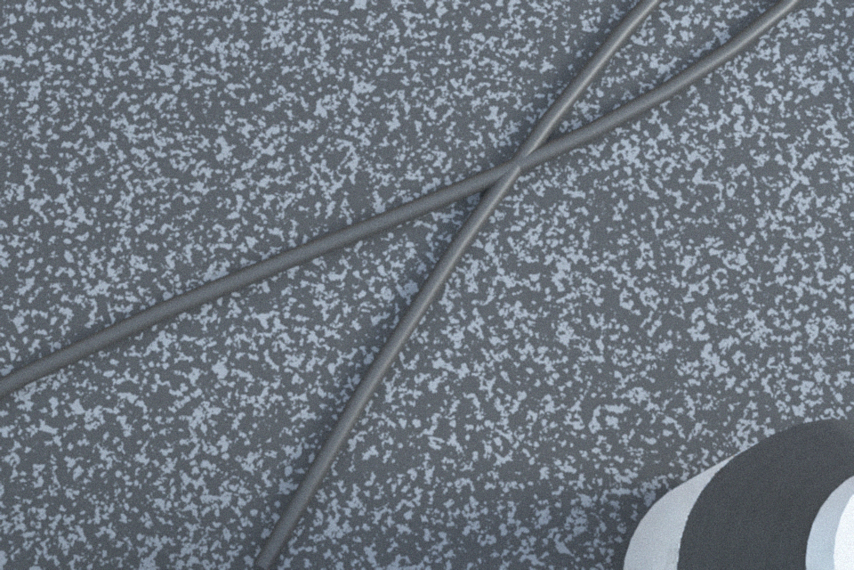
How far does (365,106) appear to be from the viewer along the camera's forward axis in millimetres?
326

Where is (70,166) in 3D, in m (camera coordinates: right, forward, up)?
(-0.087, 0.322, 0.029)

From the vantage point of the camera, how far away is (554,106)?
322 millimetres

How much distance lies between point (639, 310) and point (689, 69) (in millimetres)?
62

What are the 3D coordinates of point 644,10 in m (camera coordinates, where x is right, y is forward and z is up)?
(0.054, 0.328, 0.068)

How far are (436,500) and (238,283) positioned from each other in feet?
0.226

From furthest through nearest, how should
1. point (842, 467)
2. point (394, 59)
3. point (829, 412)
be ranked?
point (394, 59), point (829, 412), point (842, 467)

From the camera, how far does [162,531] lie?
30.0 centimetres

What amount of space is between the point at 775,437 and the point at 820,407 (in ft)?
0.336

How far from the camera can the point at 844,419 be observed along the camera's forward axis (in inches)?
8.39

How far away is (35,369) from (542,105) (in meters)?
0.137

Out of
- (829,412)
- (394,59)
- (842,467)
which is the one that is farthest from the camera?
(394,59)

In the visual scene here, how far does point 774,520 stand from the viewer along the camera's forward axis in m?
0.194

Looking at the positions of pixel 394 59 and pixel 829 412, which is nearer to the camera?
pixel 829 412

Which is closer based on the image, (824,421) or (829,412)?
(824,421)

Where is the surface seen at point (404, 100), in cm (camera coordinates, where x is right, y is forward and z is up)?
(-0.6, 32.7, 4.6)

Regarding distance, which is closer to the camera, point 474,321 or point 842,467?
point 842,467

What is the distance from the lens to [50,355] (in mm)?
306

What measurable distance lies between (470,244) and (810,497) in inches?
5.44

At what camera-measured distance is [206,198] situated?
0.320m

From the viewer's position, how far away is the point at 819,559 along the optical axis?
17.5 centimetres

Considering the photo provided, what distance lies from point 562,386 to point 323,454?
58 millimetres

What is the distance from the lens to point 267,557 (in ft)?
0.966
